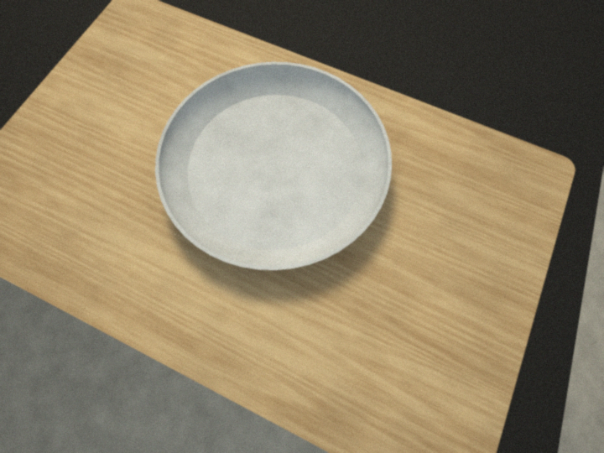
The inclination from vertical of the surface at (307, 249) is 56 degrees.
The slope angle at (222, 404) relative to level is 0 degrees.
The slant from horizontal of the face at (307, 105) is 1 degree.
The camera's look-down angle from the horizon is 69 degrees.
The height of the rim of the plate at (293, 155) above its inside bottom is 1.8 centimetres.
